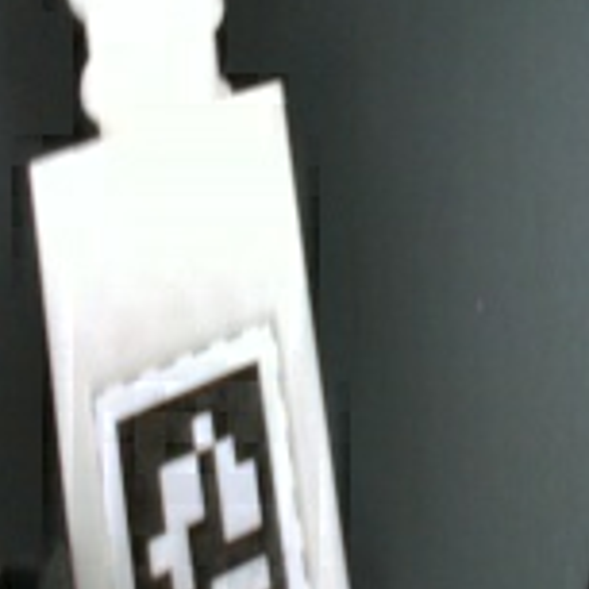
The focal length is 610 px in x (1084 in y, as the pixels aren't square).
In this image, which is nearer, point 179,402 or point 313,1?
point 179,402

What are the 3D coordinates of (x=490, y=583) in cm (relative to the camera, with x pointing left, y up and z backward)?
(-3.9, -3.2, -12.0)

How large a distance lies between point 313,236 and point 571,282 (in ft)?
0.181

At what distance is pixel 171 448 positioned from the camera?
0.266 ft

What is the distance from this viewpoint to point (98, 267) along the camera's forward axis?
8.2 cm

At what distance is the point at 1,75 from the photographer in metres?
0.118

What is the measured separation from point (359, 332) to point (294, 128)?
1.06 inches

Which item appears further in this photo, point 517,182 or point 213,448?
point 517,182

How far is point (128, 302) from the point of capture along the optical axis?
82 mm

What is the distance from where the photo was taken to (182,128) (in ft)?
0.277

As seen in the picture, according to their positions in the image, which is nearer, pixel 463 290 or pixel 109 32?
pixel 109 32

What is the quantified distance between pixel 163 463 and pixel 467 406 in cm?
6.8

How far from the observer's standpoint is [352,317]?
0.401 feet

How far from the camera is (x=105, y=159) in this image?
83mm

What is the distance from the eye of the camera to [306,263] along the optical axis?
122 mm

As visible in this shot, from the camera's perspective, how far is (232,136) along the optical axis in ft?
0.280

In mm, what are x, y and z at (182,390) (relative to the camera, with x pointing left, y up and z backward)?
(15, -7, -82)

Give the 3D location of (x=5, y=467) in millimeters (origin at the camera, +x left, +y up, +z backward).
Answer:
(53, -18, -113)

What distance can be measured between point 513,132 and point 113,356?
0.293ft

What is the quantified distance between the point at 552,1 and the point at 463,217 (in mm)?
35

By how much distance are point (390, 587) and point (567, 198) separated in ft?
0.197
